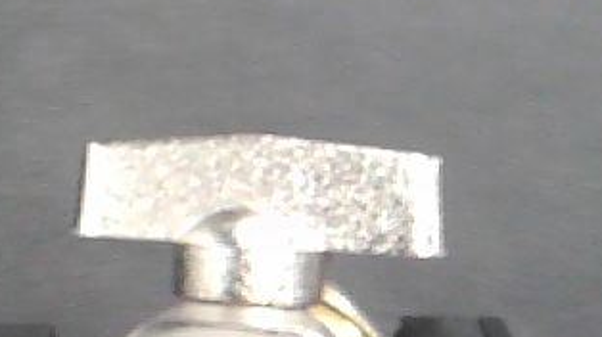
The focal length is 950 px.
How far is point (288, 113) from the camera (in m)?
0.501
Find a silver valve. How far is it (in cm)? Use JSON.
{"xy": [255, 209], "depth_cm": 12.1}
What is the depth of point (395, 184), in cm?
13.7
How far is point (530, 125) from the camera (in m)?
0.496
